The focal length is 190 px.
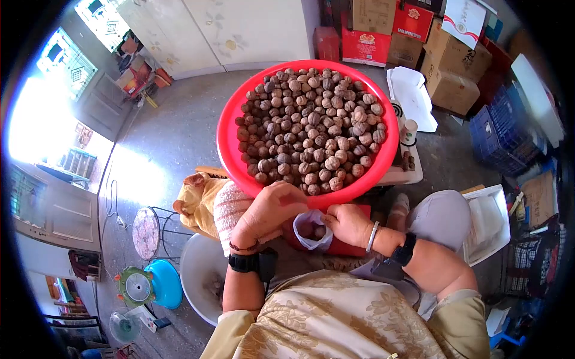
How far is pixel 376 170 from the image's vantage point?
0.412m

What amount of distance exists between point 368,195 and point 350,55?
979mm

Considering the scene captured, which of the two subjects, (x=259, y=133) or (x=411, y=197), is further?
(x=411, y=197)

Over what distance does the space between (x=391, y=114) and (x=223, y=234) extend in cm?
56.9

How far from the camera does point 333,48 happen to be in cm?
99.7

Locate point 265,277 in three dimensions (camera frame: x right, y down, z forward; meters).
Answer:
(-0.053, 0.190, 0.334)

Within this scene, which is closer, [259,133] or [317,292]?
[317,292]

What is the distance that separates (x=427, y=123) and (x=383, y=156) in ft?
2.694

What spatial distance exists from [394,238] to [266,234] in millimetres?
297

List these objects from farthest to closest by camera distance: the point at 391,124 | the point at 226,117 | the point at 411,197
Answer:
the point at 411,197 → the point at 226,117 → the point at 391,124

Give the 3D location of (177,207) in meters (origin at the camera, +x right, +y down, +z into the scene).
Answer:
(-0.413, 0.089, 0.570)

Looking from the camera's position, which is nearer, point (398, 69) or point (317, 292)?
point (317, 292)

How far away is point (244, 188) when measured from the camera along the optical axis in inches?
17.91

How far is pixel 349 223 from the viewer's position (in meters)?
0.325

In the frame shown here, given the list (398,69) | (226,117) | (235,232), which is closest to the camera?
(235,232)

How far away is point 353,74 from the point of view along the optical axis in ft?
1.750

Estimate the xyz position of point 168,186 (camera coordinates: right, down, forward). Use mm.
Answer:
(-879, 30, 1107)

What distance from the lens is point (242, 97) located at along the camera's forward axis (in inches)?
22.01

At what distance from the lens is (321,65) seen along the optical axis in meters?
0.556

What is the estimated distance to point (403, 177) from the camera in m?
0.568

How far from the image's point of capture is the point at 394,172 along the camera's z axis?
0.577 meters

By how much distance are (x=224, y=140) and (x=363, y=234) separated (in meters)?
0.441

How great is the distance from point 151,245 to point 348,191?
92.9 cm
